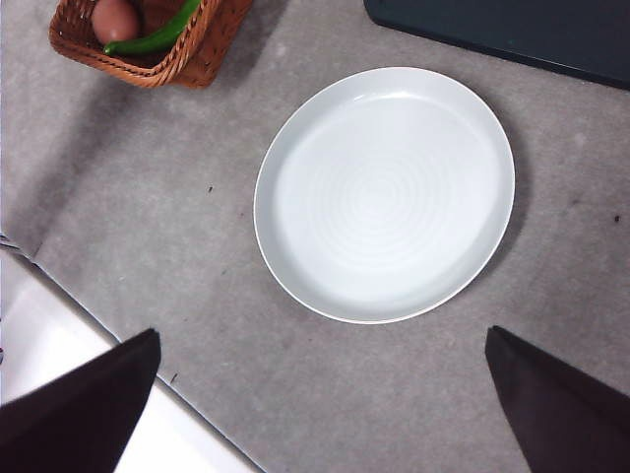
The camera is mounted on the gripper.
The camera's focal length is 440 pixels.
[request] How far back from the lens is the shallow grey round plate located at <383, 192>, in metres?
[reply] 0.320 m.
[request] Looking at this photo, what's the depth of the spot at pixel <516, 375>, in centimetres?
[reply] 10.5 cm.
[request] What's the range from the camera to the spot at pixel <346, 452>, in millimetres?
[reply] 291 mm.
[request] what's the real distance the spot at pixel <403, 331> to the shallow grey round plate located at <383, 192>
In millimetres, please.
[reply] 99 mm.
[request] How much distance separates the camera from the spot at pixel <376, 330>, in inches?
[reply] 11.9 in.
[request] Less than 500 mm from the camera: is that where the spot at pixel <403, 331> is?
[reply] Yes.
